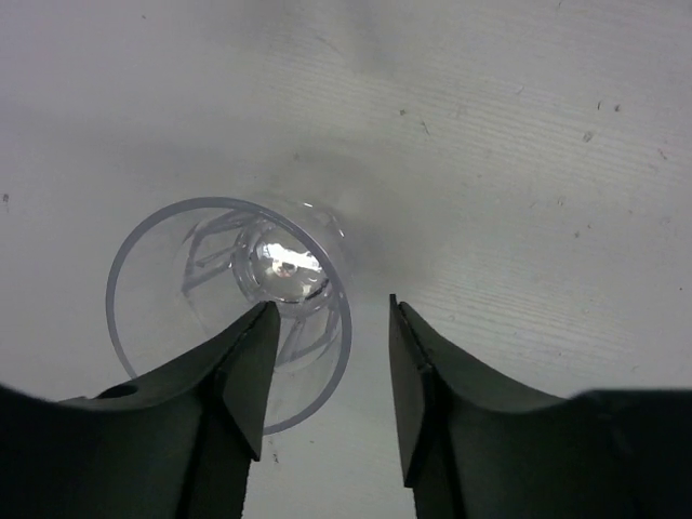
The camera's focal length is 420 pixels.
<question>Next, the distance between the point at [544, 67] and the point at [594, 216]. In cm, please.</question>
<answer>7.2</answer>
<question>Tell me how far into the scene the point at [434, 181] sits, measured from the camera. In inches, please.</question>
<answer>8.0</answer>
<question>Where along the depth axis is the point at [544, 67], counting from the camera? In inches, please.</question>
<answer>7.3</answer>
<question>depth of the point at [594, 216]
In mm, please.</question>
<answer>198</answer>
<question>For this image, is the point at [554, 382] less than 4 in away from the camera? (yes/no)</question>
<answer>no</answer>
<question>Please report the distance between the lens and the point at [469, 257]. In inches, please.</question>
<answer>8.3</answer>
